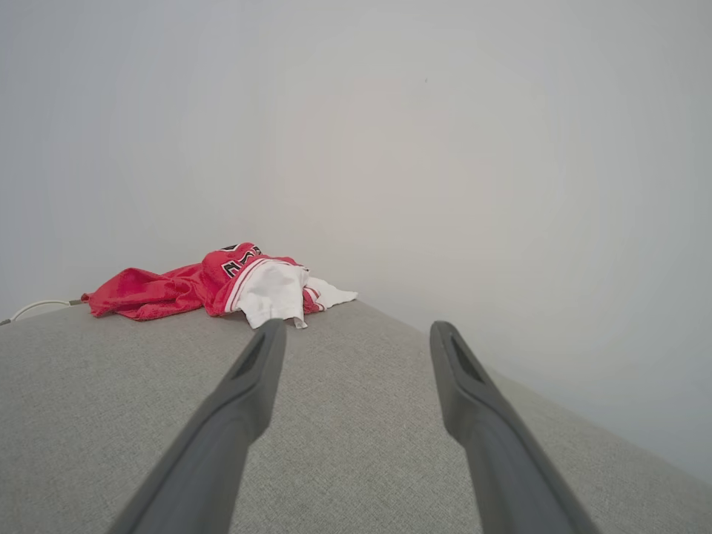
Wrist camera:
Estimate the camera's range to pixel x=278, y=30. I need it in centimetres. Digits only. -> 81.7
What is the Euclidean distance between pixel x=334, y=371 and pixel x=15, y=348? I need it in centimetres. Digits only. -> 32.3
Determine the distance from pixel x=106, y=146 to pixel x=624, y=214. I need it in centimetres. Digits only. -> 99.8
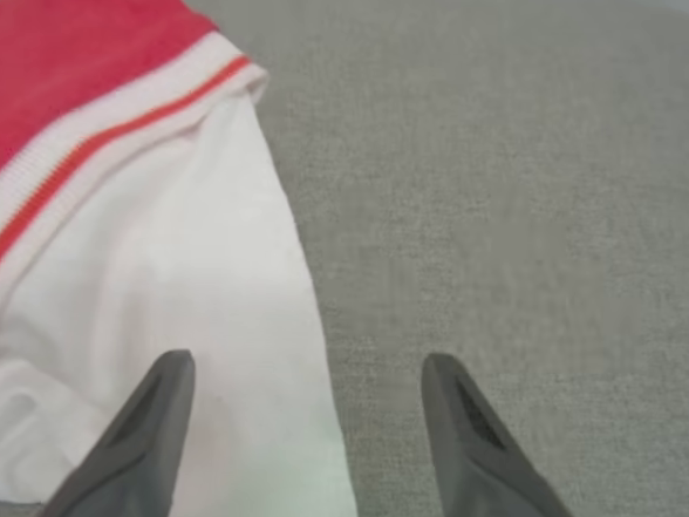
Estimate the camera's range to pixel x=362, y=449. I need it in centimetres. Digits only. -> 16.6
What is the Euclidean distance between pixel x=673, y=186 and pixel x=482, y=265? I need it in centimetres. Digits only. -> 11.1
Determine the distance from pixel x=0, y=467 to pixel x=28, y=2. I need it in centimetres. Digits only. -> 11.5
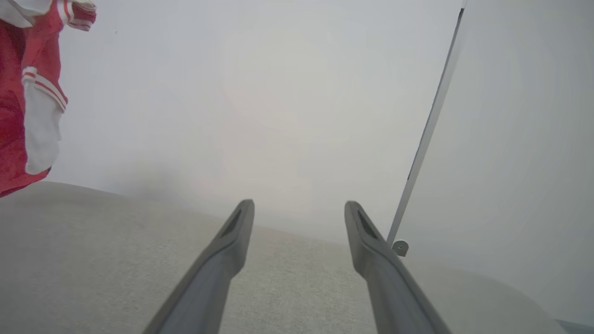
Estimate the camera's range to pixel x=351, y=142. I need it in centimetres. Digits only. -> 53.4
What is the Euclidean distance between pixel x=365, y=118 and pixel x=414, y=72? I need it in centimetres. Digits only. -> 13.2
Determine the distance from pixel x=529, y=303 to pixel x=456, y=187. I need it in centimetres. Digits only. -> 29.1
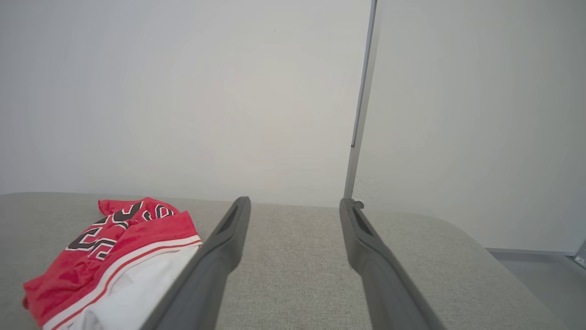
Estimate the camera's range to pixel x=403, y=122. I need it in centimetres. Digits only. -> 65.5
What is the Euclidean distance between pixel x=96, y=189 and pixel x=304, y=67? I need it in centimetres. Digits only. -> 75.0
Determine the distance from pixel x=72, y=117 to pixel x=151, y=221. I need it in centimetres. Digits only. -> 61.1
